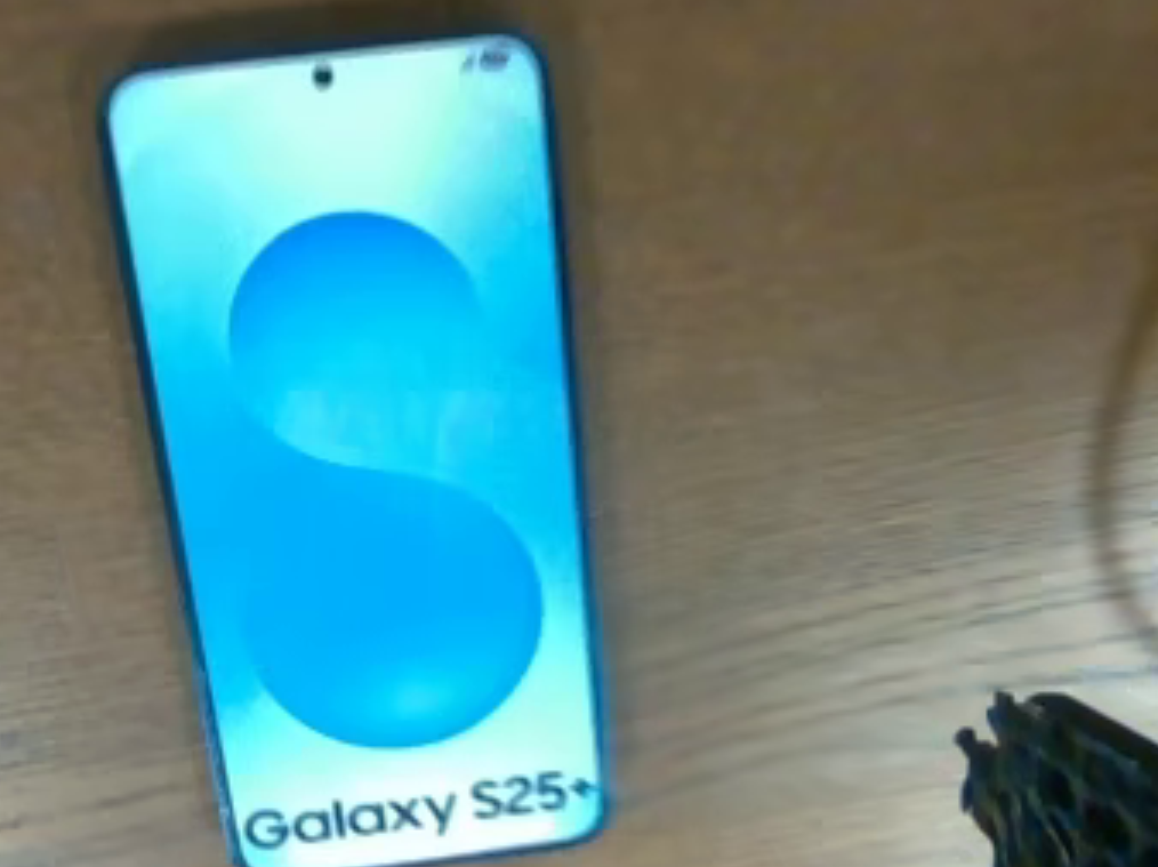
**Can I get the width of the phone at [337, 207]? Roughly is fine. Spell it out.**
seventy-five millimetres

**What length does the phone at [337, 207] have? Roughly is fine. Spell it out.**
one hundred fifty-seven millimetres

